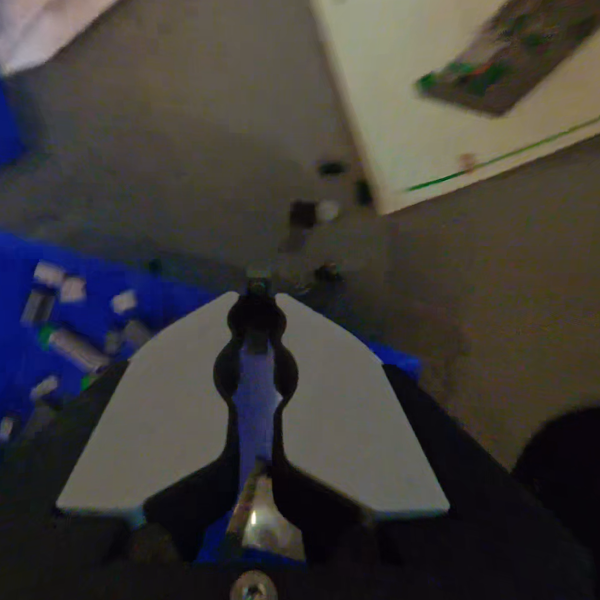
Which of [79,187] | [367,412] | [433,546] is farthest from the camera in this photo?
[79,187]

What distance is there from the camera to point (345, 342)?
103mm

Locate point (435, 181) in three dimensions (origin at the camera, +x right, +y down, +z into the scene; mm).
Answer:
(85, -75, 268)

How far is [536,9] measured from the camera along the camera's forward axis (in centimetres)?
25.9

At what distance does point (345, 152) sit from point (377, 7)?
96 mm

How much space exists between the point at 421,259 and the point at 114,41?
0.929ft

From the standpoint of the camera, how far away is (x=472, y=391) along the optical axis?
0.848ft

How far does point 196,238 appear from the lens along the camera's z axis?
0.941ft

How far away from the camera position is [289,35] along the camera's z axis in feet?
0.944

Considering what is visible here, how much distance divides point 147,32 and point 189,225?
151 millimetres

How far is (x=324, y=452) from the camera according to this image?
0.072m

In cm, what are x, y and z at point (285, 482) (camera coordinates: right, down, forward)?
(-0.3, 3.3, 6.9)

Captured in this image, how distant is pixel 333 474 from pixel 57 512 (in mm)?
45

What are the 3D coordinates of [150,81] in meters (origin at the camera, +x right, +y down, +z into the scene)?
(-0.114, -0.164, 0.298)

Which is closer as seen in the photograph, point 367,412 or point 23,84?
point 367,412

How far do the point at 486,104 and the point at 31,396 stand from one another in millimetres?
386

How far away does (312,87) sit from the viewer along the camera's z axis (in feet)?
0.930

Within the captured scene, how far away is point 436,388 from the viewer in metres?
0.261

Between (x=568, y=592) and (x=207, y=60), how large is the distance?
338 millimetres

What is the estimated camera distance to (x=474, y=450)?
76 millimetres

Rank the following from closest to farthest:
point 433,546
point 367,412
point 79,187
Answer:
point 433,546, point 367,412, point 79,187
